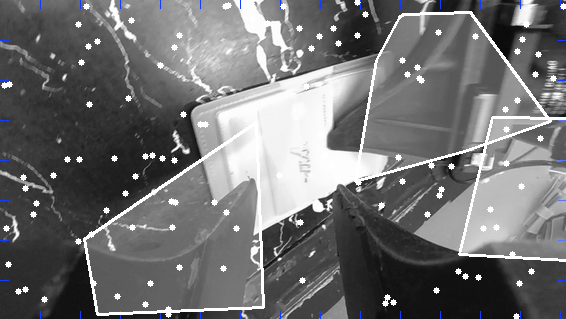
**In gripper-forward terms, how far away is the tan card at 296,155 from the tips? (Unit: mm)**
53 millimeters more.

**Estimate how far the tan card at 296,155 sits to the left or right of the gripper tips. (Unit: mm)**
2 millimeters to the right.

